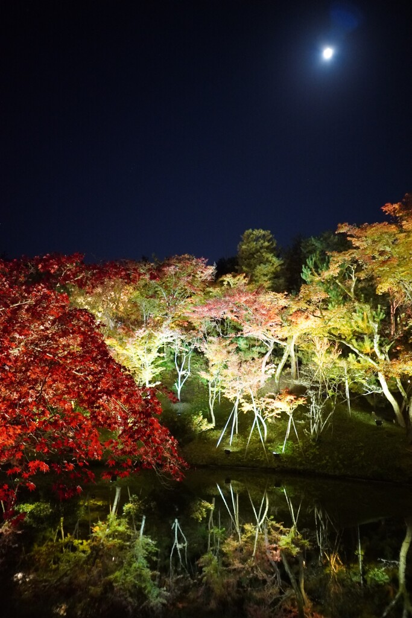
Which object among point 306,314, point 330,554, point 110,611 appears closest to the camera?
point 110,611

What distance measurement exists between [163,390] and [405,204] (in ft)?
40.2

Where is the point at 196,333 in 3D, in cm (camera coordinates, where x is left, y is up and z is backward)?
(43, -108, -1584)

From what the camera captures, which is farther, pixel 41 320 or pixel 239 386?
pixel 239 386

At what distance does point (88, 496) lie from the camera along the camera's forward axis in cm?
927

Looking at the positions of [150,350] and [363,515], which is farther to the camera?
[150,350]

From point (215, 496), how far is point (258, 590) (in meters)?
4.23

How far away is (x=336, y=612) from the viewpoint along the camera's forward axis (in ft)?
15.7

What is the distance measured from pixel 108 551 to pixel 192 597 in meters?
1.95

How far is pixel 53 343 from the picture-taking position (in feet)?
21.4

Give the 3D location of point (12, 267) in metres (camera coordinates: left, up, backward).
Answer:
(5.52, 1.20, -10.26)

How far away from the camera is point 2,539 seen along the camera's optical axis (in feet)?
22.0

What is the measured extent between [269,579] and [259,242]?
21.5m

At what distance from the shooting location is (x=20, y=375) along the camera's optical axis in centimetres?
607

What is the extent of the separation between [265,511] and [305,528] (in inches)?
49.3

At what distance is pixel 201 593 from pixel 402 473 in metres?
8.04

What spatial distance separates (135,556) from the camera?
20.4 ft

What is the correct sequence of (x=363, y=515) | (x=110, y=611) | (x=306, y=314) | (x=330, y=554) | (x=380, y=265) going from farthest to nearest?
1. (x=306, y=314)
2. (x=380, y=265)
3. (x=363, y=515)
4. (x=330, y=554)
5. (x=110, y=611)

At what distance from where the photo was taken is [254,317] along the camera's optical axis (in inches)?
572

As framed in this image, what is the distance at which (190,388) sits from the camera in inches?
730

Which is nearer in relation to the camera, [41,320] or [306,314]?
[41,320]

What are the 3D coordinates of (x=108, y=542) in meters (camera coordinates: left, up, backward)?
(1.82, -4.34, -6.69)

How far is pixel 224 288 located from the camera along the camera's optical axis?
1764cm
